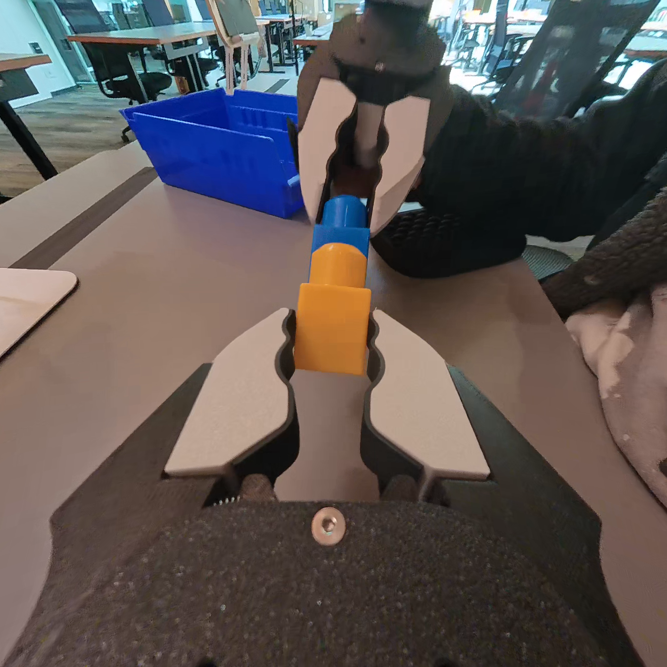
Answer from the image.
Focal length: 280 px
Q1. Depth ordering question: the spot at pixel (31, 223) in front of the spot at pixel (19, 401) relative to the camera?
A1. No.

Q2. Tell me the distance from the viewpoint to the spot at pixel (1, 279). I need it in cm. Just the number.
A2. 30.7

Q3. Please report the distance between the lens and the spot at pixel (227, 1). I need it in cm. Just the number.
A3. 77.5

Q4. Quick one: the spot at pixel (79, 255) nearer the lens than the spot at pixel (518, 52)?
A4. Yes.

